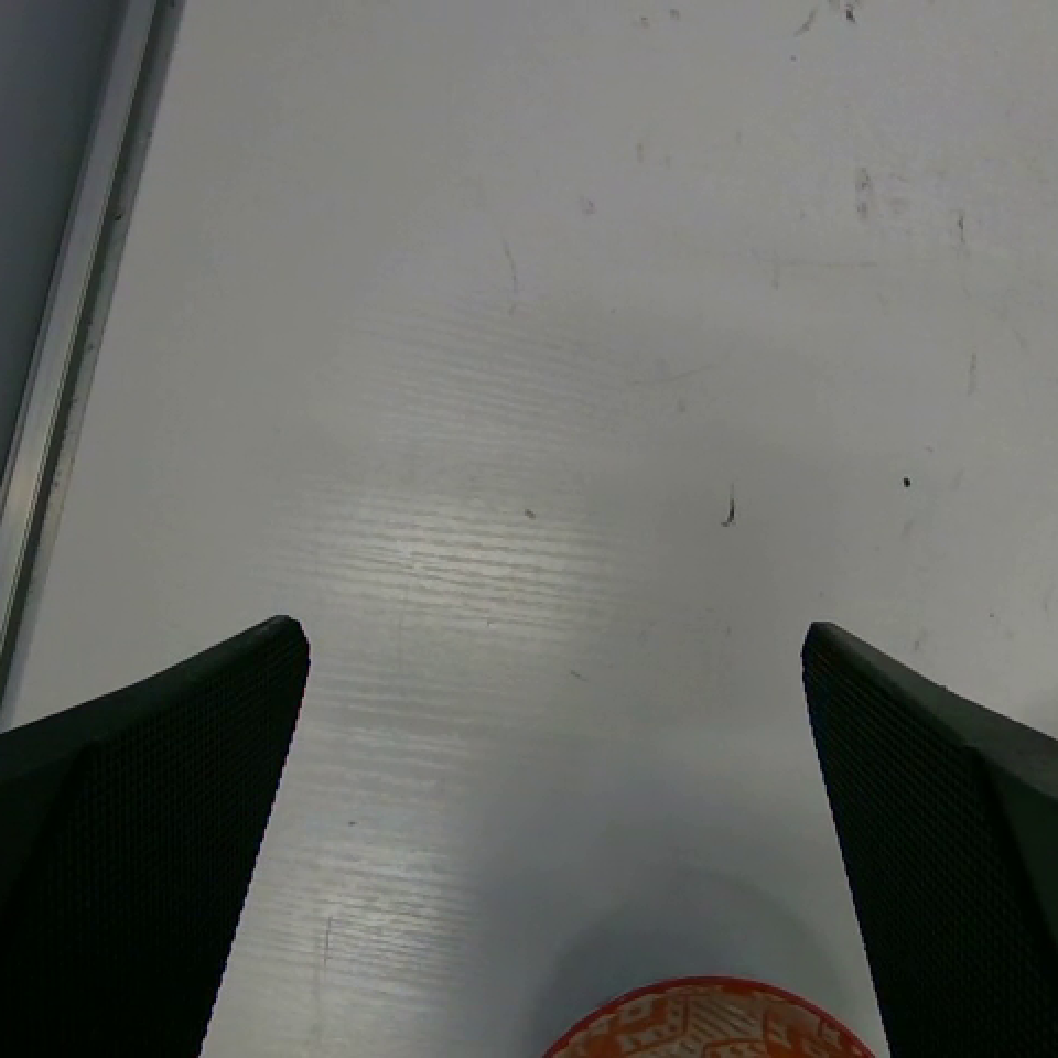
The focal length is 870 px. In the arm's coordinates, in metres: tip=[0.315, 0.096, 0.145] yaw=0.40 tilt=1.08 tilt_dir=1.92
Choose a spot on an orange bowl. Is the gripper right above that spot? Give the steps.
Orange bowl: pixel (688, 1015)
Spot straight below the gripper: (529, 668)
Offset right in the picture: about 0.041 m
Offset up in the picture: about -0.090 m
Picture right, in the arm's axes = (cos(yaw), sin(yaw)) = (cos(0.40), sin(0.40)) = (0.921, 0.389)
Picture up, in the arm's axes = (-sin(yaw), cos(yaw)) = (-0.389, 0.921)
Move = offset right * picture right + offset up * picture up = 0.041 * (0.921, 0.389) + (-0.090) * (-0.389, 0.921) = (0.073, -0.067) m
Goal = tip + move = (0.315, 0.096) + (0.073, -0.067) = (0.388, 0.029) m
Length of the move = sqrt(0.073^2 + (-0.067)^2) = 0.099 m
Lined up (within 0.02 m)? 0.099 >= 0.02, so no
